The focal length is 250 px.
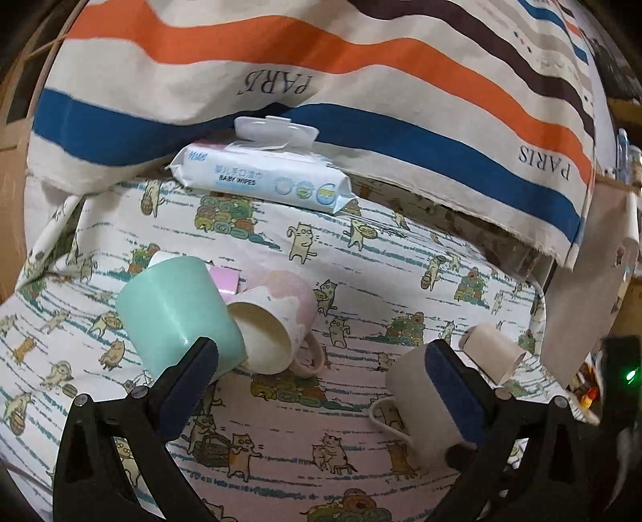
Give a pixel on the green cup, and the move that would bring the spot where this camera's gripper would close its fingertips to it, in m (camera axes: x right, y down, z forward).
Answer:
(176, 309), offset (-0.096, -0.007, 0.013)

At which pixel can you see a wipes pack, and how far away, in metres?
(261, 176), 0.246 metres

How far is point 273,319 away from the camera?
200 millimetres

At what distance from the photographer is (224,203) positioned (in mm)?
264

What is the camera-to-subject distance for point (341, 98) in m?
0.27

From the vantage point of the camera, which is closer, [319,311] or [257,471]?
[257,471]

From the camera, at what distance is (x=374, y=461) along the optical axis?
0.527ft

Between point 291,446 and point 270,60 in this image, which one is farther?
point 270,60

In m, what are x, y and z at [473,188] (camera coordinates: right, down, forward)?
(0.257, -0.132, 0.339)

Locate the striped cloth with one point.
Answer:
(281, 51)

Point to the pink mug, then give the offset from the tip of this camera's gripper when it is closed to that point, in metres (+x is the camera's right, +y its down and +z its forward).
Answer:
(276, 317), offset (-0.035, 0.005, 0.068)

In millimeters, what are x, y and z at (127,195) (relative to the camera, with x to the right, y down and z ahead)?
(-241, -91, 230)

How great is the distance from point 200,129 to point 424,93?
0.31m

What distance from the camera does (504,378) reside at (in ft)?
0.97

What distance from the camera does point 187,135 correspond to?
0.721 feet

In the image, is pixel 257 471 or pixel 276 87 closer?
pixel 257 471

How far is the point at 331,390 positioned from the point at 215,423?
123 millimetres

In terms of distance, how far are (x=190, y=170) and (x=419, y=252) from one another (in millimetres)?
308

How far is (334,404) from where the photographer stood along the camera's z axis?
8.50 inches

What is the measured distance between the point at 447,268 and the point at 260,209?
280mm

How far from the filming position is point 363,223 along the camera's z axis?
0.31 m
